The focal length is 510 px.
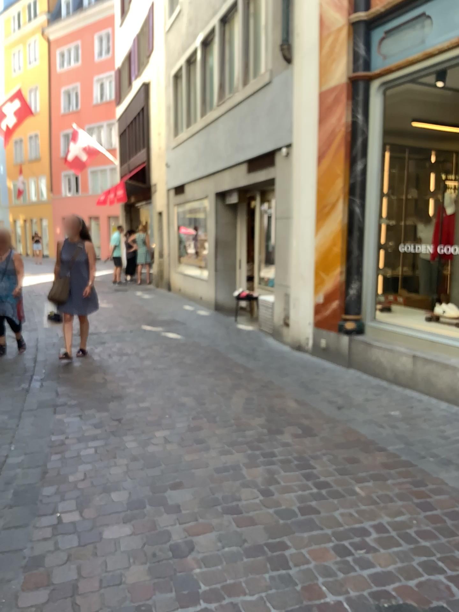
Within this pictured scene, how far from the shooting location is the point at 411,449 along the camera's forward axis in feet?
11.2

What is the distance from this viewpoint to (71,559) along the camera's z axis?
7.30 ft

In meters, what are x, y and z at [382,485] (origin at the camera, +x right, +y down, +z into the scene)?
(0.86, 1.02, 2.90)

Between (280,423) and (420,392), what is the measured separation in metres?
1.57

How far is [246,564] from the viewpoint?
2166mm

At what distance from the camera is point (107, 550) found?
7.48 feet

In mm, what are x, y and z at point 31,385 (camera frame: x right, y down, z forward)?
(-1888, 764, 4863)

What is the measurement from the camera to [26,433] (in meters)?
3.69

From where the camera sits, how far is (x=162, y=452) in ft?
10.8

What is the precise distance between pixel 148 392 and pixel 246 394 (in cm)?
88

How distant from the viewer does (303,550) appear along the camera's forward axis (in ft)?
7.44

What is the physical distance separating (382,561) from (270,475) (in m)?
0.89

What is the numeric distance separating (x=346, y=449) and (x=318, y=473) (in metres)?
0.45

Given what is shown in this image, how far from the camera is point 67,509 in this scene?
263 cm

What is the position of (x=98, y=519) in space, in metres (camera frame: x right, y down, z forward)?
(-0.65, 1.06, 2.53)

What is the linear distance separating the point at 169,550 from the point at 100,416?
187 cm

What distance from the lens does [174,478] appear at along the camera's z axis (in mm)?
2941
